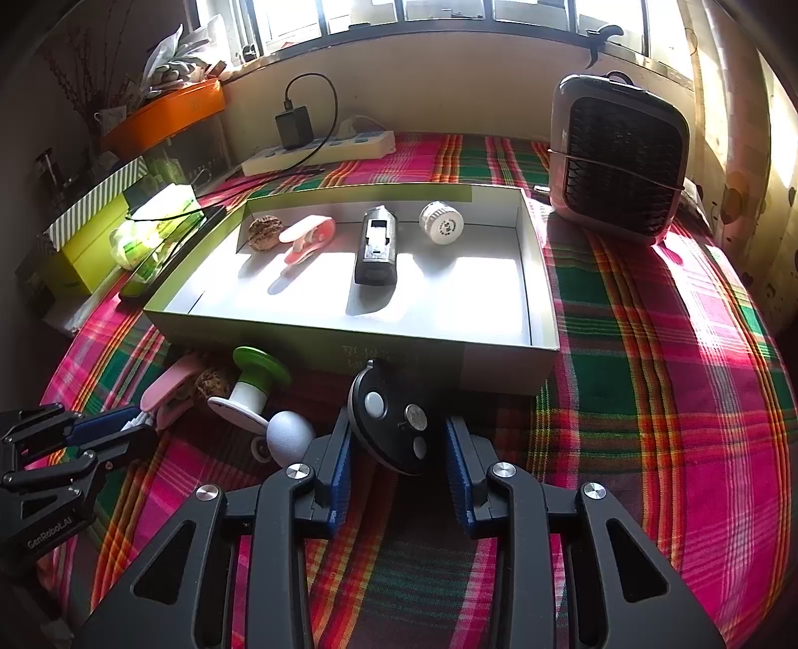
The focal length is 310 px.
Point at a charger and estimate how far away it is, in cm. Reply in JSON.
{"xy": [294, 127], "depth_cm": 37.5}
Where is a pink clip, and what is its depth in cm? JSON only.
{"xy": [306, 239], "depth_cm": 21.1}
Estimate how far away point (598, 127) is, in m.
0.146
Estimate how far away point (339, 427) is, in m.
0.100
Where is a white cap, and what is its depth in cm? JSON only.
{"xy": [442, 222], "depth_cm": 19.5}
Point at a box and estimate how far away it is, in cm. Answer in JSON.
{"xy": [439, 357], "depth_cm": 12.1}
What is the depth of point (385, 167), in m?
0.339
